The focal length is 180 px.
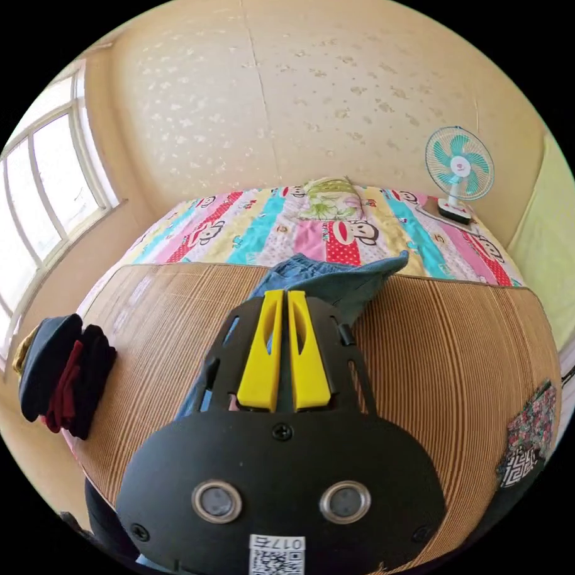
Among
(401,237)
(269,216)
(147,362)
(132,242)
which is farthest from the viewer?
(132,242)

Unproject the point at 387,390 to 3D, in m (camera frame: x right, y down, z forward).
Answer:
(0.194, 0.195, 0.271)

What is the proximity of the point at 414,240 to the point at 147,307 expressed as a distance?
3.297 ft

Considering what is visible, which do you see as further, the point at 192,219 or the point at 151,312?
the point at 192,219

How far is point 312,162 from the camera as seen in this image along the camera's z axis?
92.5 cm

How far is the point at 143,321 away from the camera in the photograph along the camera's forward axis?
46.5 cm

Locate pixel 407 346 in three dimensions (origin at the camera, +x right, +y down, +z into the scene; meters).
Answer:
(0.262, 0.125, 0.317)

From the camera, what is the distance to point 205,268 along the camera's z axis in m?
0.592

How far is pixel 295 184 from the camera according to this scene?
3.435 feet

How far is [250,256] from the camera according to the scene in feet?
1.976

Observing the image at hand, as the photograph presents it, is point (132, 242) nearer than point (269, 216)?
No

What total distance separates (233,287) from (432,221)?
0.912 meters

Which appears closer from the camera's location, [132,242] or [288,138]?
[288,138]

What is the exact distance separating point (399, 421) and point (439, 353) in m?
0.177

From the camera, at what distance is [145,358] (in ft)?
1.232

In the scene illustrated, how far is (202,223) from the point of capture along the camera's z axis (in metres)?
0.882

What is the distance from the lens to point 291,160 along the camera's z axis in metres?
0.945

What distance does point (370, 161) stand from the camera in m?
0.833

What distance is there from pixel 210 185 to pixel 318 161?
0.805 meters

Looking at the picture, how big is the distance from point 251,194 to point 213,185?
0.381 meters

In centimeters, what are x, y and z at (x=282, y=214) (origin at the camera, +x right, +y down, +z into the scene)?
(-2.1, -34.5, 79.5)

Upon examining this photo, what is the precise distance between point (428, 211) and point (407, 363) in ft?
2.754

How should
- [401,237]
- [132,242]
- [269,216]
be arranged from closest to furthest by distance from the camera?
[401,237]
[269,216]
[132,242]
